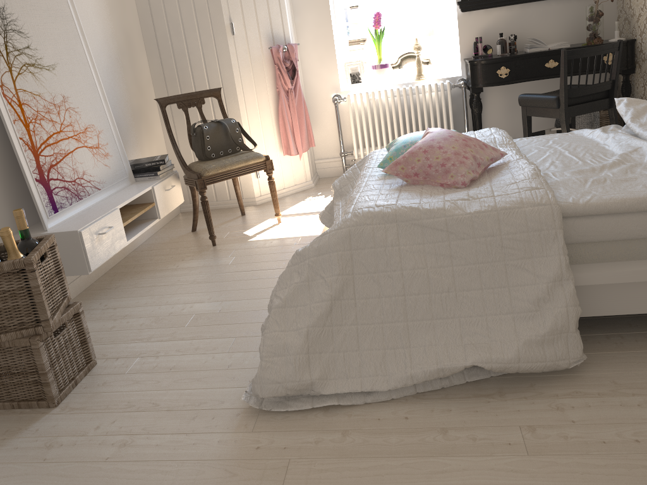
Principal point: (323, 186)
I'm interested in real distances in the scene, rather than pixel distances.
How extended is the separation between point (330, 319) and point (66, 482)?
0.87 meters

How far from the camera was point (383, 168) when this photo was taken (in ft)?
7.81

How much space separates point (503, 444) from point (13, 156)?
2327 mm

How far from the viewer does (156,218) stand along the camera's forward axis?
10.4 ft

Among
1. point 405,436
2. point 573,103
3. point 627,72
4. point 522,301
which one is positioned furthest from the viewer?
point 627,72

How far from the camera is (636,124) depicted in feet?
8.12

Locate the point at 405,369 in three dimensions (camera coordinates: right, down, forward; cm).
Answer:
(25, 56, 171)

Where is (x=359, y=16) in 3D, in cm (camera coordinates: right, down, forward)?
(29, -139, 455)

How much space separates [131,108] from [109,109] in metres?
0.49

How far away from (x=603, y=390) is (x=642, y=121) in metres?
1.38

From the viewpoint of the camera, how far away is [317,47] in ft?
14.5

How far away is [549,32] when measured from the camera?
4149 millimetres

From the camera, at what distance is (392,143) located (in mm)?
2578

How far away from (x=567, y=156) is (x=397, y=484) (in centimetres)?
155

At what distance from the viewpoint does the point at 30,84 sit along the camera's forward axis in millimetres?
2585

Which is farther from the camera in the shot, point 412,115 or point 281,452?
point 412,115

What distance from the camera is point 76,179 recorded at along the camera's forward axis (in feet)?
9.11

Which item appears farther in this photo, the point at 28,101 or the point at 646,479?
the point at 28,101

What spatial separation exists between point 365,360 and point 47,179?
172 centimetres

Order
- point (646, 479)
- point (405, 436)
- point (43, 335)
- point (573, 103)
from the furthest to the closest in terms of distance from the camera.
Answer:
point (573, 103) → point (43, 335) → point (405, 436) → point (646, 479)

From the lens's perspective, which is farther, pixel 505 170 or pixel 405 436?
pixel 505 170

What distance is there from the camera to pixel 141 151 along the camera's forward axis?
3.75 m

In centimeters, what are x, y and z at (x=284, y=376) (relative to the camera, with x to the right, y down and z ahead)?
(-12, 58, 171)
